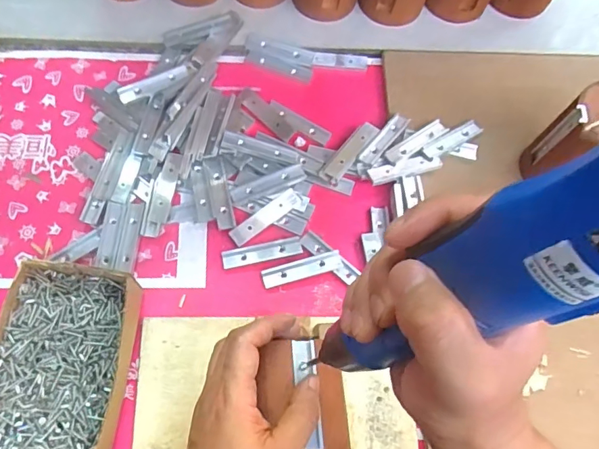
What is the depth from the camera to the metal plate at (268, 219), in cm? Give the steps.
Opposite edges: (232, 240), (297, 194)
Real size across the view ≈ 8.1 cm
Size in the image = sqrt((297 - 232)^2 + (240 - 194)^2) = 80 px
Focal length ≈ 490 px
Distance = focal length * real size / size in the image = 490 * 8.1 / 80 = 49.6 cm
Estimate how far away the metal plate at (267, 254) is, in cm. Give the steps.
Opposite edges: (222, 261), (301, 244)
Real size across the view ≈ 8.2 cm
Size in the image = sqrt((301 - 222)^2 + (261 - 244)^2) = 81 px
Distance = focal length * real size / size in the image = 490 * 8.2 / 81 = 49.6 cm
